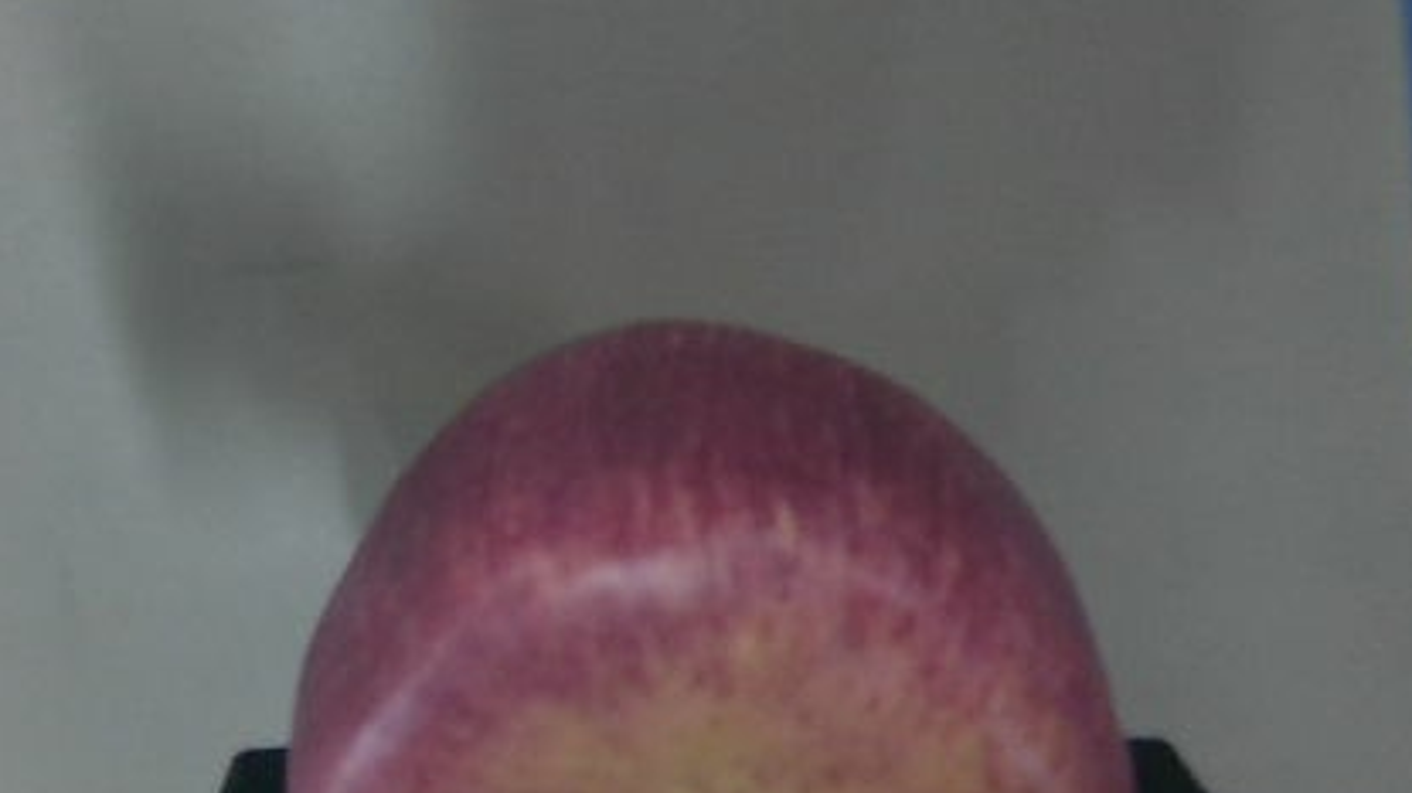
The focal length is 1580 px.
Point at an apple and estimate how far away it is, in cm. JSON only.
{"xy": [706, 743], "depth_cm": 11.7}
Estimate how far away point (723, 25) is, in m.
0.18
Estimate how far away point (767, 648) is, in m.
0.12
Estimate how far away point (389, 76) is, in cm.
18.5
